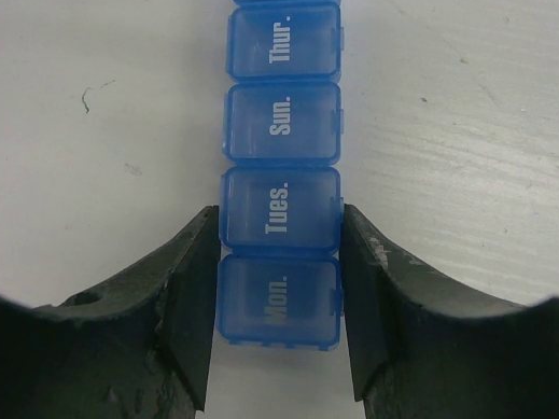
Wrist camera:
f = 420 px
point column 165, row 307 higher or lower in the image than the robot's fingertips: Lower.
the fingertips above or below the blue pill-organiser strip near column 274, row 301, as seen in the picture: Above.
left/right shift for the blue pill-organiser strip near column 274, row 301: 2 mm to the left.
